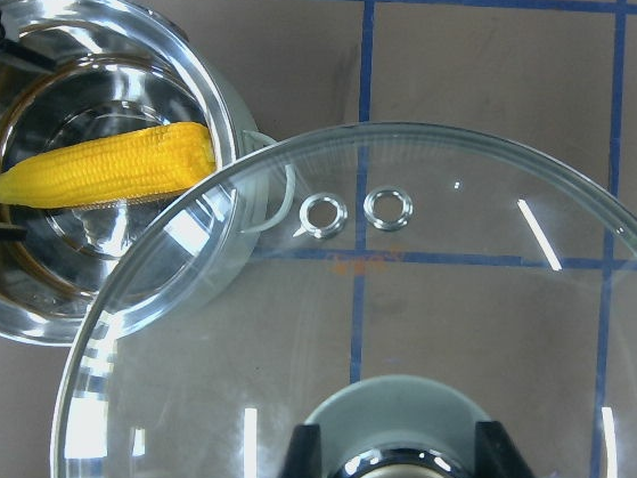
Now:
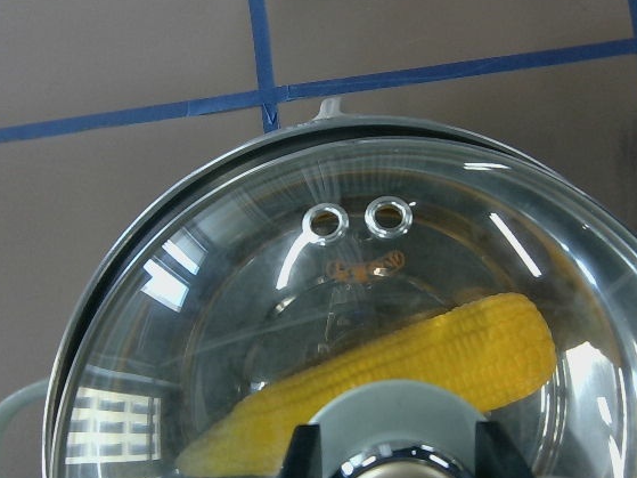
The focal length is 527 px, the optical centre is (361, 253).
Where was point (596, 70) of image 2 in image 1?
[333, 8]
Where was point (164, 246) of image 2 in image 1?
out of view
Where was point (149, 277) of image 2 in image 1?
out of view
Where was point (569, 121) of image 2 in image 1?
[307, 40]
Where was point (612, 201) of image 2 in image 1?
[326, 100]
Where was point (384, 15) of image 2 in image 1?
out of view
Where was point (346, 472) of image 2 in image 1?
moved
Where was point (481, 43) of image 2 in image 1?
out of view
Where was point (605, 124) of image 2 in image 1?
[331, 47]
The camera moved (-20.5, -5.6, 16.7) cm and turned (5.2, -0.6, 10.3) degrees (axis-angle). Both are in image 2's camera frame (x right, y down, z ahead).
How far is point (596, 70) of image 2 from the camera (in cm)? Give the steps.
Same point in image 1: (333, 8)
Lens distortion: small
Corrected for the turn = (333, 8) rotated by (-5.2, 0.6, -10.3) degrees = (302, 72)
Shift in x = 302 − 596 = -294 px
Pixels from centre = 302 − 361 = -59 px
Depth = (focal length × move right − pixels from centre × move ahead) ÷ shift = (527 × (-20.5) − (-59) × 16.7) ÷ (-294) = (-10803.5 − (-985.3)) ÷ (-294) = -9818.2 ÷ (-294) = 33.4 cm
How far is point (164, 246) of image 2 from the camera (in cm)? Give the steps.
Same point in image 1: out of view, so can't triangulate
Estimated depth ≈ 19.1 cm
